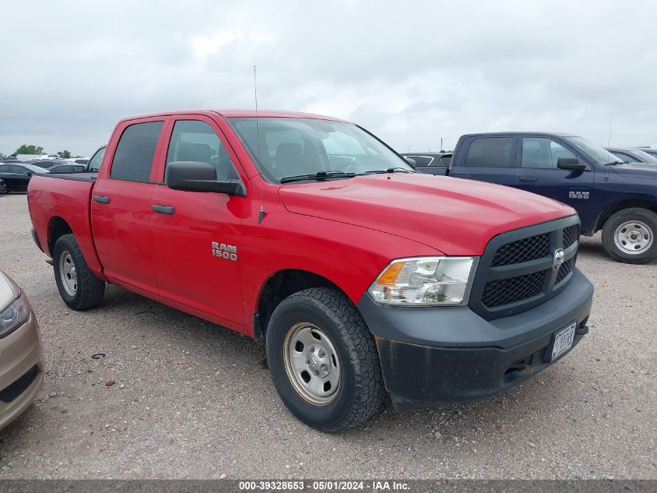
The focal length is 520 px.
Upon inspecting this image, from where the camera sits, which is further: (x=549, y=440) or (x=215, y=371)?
(x=215, y=371)

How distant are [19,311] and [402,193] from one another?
2277mm

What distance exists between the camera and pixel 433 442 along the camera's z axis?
2915mm

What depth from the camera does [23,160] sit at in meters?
42.0

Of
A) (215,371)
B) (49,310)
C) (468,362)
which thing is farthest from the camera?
(49,310)

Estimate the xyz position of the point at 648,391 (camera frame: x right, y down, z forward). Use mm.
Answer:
(2083, 944, 3421)

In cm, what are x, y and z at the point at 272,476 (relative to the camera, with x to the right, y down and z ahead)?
(-28, 116, 264)

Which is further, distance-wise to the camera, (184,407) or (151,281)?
(151,281)

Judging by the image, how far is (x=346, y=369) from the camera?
106 inches

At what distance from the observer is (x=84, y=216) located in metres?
4.68

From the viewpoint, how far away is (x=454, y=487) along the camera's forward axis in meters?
2.54

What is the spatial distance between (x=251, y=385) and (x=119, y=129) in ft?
8.58

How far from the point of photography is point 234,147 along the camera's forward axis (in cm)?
343

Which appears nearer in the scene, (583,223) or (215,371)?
(215,371)

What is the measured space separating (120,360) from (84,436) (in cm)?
106

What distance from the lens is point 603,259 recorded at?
7.49m

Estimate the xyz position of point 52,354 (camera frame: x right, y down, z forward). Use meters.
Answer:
(-2.19, 0.86, 4.16)

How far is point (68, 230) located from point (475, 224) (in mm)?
4386

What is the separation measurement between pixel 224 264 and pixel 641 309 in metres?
4.13

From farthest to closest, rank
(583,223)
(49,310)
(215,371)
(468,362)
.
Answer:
(583,223) → (49,310) → (215,371) → (468,362)

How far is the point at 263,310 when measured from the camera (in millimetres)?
3322

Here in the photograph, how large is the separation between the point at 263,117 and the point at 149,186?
3.44 feet

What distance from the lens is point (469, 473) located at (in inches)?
104
